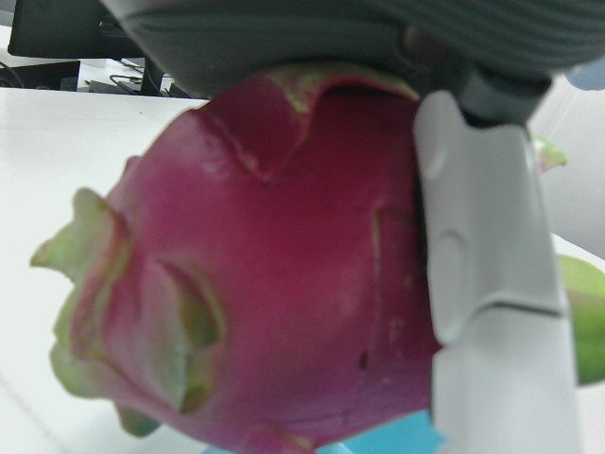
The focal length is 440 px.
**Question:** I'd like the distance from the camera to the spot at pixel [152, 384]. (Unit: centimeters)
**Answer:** 8.3 centimeters

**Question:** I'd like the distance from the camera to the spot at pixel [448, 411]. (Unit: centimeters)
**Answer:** 6.8 centimeters

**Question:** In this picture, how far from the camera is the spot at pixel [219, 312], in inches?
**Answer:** 3.1 inches

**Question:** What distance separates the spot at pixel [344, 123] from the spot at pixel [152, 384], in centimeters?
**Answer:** 6.2 centimeters

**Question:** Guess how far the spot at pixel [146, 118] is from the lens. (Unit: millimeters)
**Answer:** 744 millimeters

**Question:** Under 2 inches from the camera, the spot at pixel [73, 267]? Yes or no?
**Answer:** no

